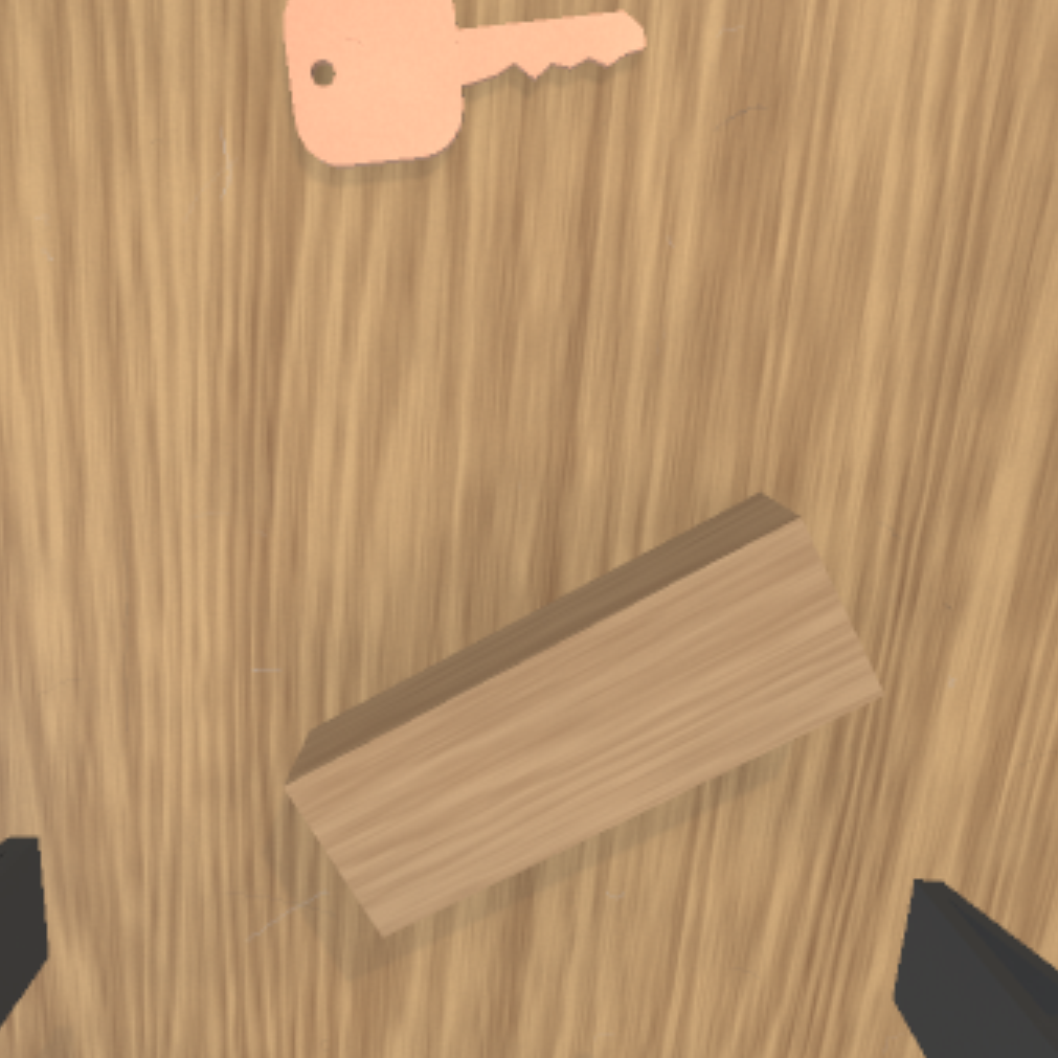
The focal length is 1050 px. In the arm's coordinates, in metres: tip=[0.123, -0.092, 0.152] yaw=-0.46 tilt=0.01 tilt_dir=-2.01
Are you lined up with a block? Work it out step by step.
Block: at (582, 714)
Spot straight below the gripper: (480, 737)
Offset right in the image ≈ 0.017 m
Offset up in the image ≈ 0.005 m
Image right, in the arm's axes = (cos(yaw), sin(yaw)) = (cos(-0.46), sin(-0.46)) = (0.896, -0.444)
Image up, in the arm's axes = (-sin(yaw), cos(yaw)) = (0.444, 0.896)
Move = offset right × image right + offset up × image up = 0.017 × (0.896, -0.444) + 0.005 × (0.444, 0.896) = (0.017, -0.003) m
Target = tip + move = (0.123, -0.092) + (0.017, -0.003) = (0.140, -0.095) m
Distance to move = √(0.017² + (-0.003)²) = 0.017 m
Lined up (within 0.02 m)? 0.017 < 0.02, so yes
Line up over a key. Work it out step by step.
Key: at (412, 61)
Spot straight below the gripper: (480, 737)
Offset right in the image ≈ -0.017 m
Offset up in the image ≈ 0.108 m
Image right, in the arm's axes = (cos(yaw), sin(yaw)) = (cos(-0.46), sin(-0.46)) = (0.896, -0.444)
Image up, in the arm's axes = (-sin(yaw), cos(yaw)) = (0.444, 0.896)
Move = offset right × image right + offset up × image up = -0.017 × (0.896, -0.444) + 0.108 × (0.444, 0.896) = (0.033, 0.104) m
Target = tip + move = (0.123, -0.092) + (0.033, 0.104) = (0.156, 0.012) m
Distance to move = √(0.033² + 0.104²) = 0.109 m
Already lined up (within 0.02 m)? 0.109 ≥ 0.02, so no
